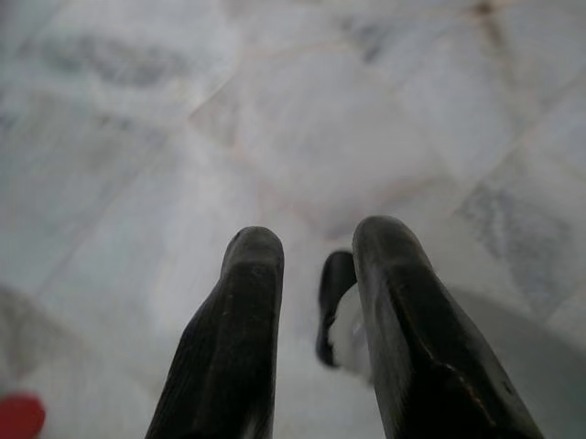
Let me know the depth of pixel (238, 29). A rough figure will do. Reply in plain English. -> Estimated at 27 in.
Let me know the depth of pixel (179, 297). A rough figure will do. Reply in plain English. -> Estimated at 25 in.
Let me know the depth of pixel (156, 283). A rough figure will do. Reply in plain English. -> Estimated at 25 in.
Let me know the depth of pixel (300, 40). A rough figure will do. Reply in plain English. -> Estimated at 27 in.
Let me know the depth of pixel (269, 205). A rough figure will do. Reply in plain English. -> Estimated at 26 in.
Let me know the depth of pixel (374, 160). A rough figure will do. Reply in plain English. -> Estimated at 27 in.
